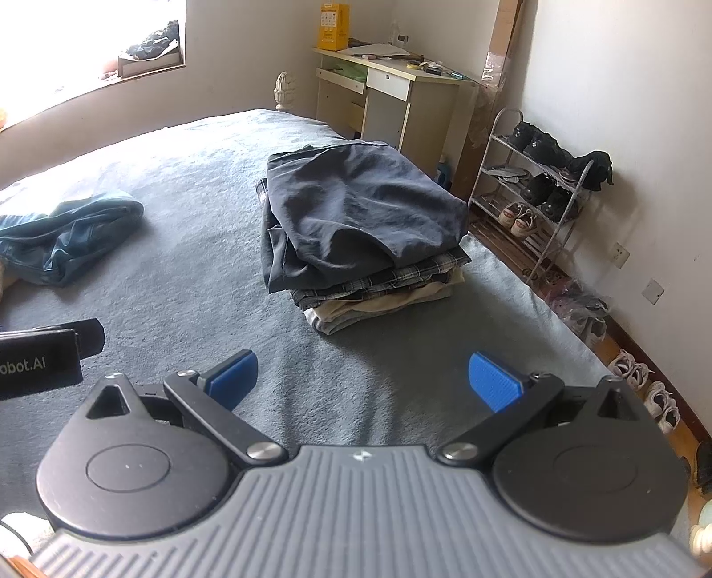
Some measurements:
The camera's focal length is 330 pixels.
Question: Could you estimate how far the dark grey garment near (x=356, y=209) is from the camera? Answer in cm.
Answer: 40.4

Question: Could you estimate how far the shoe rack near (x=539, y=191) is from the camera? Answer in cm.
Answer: 114.9

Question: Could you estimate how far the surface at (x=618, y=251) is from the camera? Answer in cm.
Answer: 114.2

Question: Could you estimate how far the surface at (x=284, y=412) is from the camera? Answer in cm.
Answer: 33.6

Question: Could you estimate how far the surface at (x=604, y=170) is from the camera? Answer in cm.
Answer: 91.3

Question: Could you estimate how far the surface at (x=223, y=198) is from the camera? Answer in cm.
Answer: 60.5

